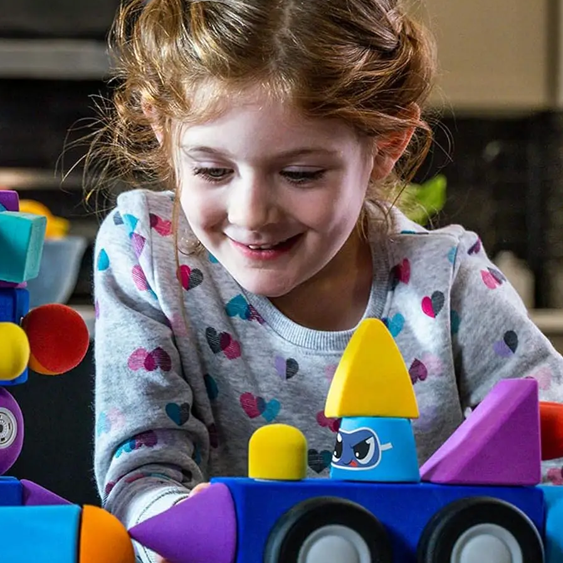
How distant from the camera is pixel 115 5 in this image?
11.2ft

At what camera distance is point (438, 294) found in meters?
1.19

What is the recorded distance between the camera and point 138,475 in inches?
38.7

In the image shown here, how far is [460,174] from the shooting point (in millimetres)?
3919

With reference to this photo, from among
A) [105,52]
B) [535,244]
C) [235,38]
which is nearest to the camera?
[235,38]

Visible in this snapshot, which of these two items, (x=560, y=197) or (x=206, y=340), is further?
(x=560, y=197)

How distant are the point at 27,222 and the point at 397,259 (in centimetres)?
51

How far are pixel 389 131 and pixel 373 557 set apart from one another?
48cm

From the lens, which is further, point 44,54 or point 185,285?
point 44,54

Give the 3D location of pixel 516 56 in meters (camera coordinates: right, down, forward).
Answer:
(0.63, -0.60, 3.59)

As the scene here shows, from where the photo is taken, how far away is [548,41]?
11.8 feet

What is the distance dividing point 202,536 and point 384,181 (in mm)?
610

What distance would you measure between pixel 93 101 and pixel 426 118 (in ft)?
5.90

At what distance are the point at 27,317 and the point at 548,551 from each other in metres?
0.34

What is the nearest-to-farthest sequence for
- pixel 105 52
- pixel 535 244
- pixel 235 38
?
pixel 235 38
pixel 105 52
pixel 535 244

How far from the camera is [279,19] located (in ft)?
3.48

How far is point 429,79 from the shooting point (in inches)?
47.0

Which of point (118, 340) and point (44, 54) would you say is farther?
point (44, 54)

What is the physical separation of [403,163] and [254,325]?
0.34 m

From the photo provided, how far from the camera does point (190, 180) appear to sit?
3.42ft

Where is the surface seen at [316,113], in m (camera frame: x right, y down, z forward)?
(0.03, -0.13, 1.01)

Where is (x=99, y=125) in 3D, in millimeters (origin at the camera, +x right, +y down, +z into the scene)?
(-569, -490, 4216)

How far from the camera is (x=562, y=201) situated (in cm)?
365
